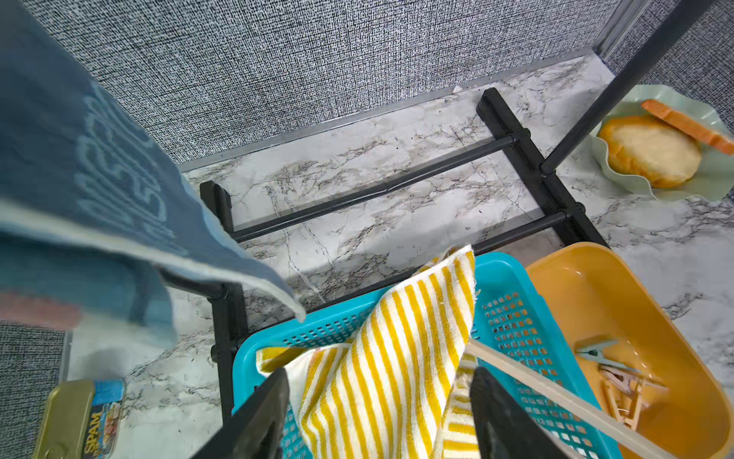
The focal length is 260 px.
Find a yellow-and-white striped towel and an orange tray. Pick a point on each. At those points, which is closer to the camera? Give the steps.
Yellow-and-white striped towel: at (380, 389), depth ~ 26.7 cm
Orange tray: at (602, 305), depth ~ 37.5 cm
Depths: 26.7 < 37.5
Closer to the camera: yellow-and-white striped towel
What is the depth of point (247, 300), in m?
0.395
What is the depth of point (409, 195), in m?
0.455
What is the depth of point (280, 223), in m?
0.421
